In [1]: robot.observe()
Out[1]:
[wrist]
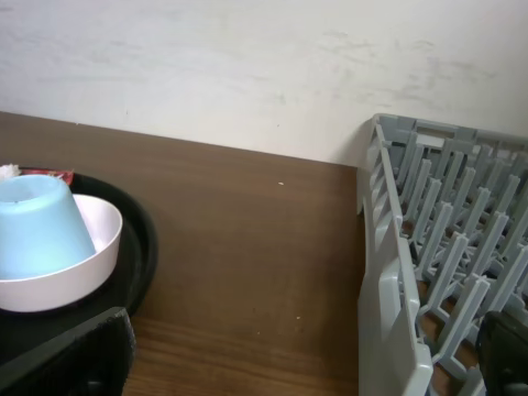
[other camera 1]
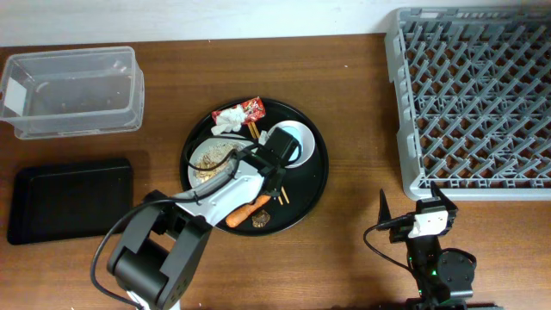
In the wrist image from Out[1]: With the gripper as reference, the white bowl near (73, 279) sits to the left.
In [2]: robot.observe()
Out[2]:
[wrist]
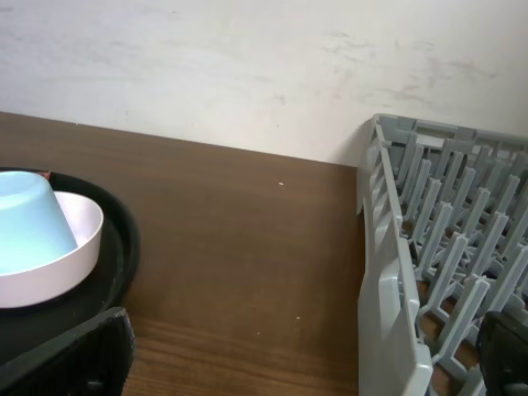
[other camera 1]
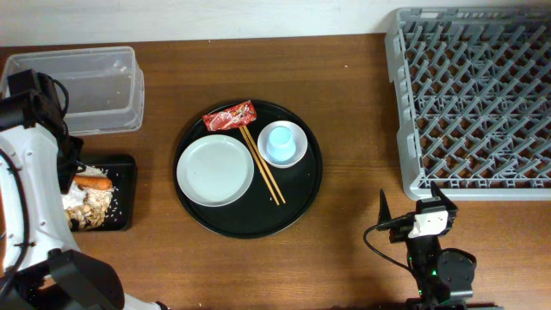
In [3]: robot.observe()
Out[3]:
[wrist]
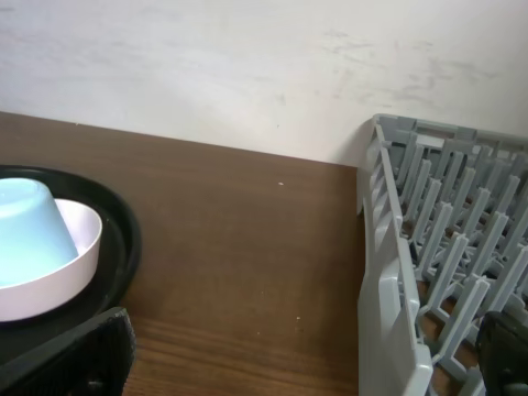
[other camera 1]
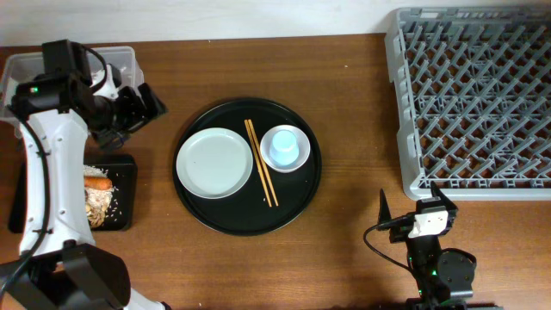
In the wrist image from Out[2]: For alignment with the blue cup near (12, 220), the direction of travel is left.
